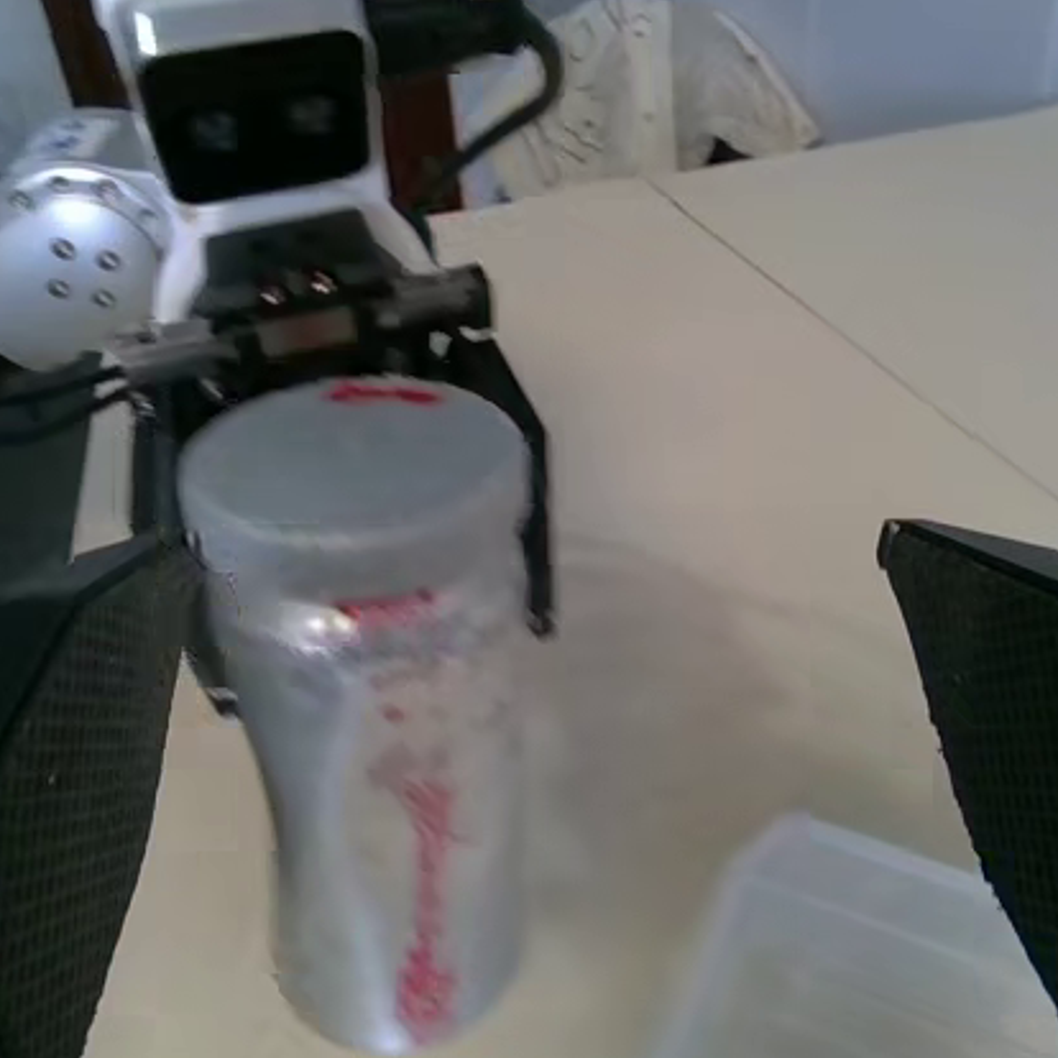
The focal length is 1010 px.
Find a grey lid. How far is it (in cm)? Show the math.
Location: (361, 481)
Edge pixels: (180, 485), (527, 485)
Span in pixels = 527 - 180 = 347 px
Real span ≈ 5.0 cm
Distance = focal length · real span / span in pixels = 1010 · 5.0 / 347 = 14.6 cm
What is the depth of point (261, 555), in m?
0.133
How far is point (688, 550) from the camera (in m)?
0.407
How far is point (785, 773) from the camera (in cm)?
31.1
